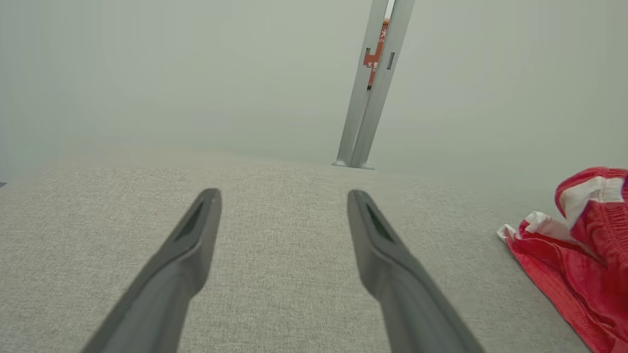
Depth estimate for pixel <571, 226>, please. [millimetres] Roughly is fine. 303 mm.
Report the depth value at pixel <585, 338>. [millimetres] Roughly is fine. 255 mm.
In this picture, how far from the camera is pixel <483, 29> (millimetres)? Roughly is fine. 690 mm.
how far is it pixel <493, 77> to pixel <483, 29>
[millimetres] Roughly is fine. 109 mm.
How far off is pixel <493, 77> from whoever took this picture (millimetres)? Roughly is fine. 740 mm.
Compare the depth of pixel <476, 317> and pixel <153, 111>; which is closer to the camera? Pixel <476, 317>.
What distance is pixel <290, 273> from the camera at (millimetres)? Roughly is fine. 260 mm.
